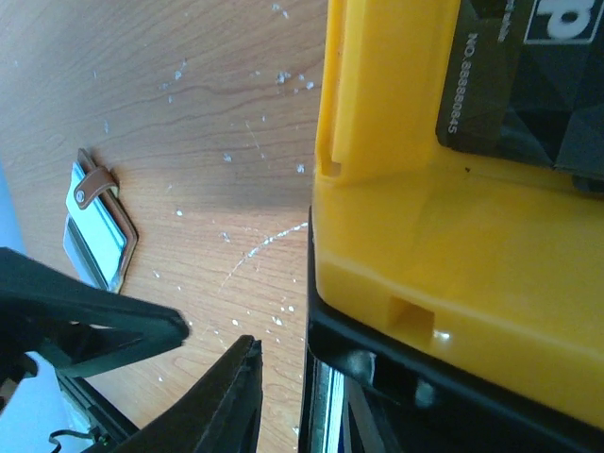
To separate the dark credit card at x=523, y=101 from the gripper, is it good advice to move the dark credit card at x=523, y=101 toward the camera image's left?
no
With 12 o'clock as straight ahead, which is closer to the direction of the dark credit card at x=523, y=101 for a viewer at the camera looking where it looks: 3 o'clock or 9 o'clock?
3 o'clock
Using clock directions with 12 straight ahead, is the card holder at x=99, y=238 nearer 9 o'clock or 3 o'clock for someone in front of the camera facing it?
3 o'clock
